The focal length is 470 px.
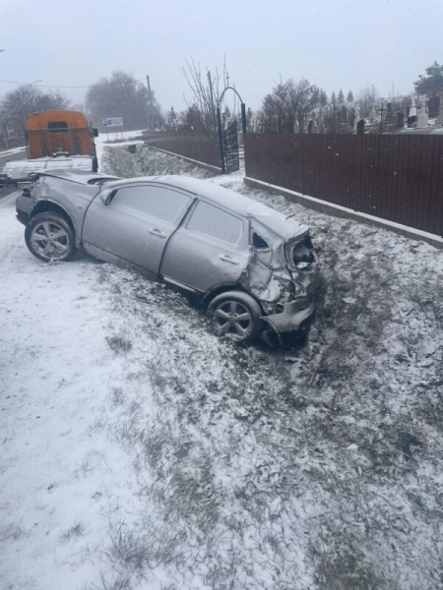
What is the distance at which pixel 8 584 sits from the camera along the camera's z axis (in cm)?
263

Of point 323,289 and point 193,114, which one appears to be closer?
point 323,289

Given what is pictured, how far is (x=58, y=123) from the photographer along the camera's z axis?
16.5 meters

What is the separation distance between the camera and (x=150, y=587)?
2816mm

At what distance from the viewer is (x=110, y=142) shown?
47062 mm

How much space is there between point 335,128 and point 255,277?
15.7 meters

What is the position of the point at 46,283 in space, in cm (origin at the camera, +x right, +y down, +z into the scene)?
(-234, -15, 627)

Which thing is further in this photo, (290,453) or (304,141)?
(304,141)

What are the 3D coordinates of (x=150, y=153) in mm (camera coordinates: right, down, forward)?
(-4954, -9806, 32438)

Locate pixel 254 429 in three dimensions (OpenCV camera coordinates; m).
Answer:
(0.32, 1.31, 4.56)

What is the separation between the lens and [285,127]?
59.9 feet

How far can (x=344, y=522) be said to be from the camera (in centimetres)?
381

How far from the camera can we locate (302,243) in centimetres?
630

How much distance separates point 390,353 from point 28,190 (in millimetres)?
5740

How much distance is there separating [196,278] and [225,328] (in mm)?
743

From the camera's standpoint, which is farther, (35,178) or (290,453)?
(35,178)

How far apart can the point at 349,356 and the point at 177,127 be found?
95.7 feet

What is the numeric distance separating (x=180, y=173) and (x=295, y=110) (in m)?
6.31

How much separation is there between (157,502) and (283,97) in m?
26.7

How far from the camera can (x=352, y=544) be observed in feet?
11.9

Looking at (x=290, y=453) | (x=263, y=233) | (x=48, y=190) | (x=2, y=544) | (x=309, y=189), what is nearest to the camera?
(x=2, y=544)

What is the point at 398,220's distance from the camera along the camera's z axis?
8.09m

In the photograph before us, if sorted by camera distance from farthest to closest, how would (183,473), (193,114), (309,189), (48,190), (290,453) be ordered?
(193,114), (309,189), (48,190), (290,453), (183,473)
